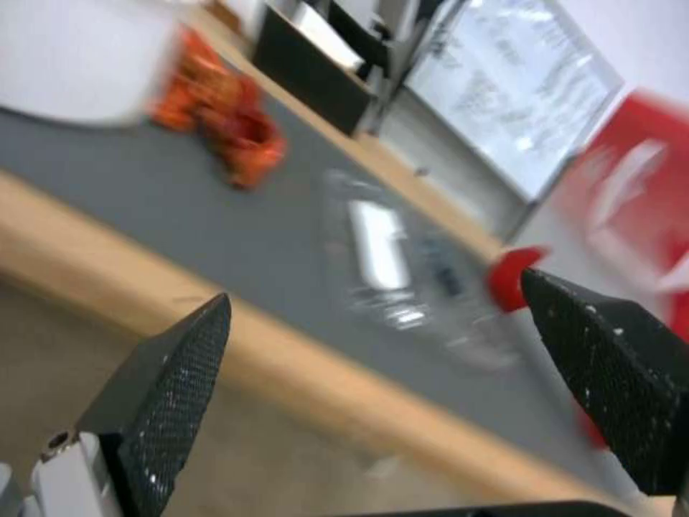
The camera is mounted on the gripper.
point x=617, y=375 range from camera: 78 mm.
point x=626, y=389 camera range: 76 mm.
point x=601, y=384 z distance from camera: 84 mm.
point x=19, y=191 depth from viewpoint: 209 mm.
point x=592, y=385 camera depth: 87 mm.
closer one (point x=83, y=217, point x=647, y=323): Point x=647, y=323.
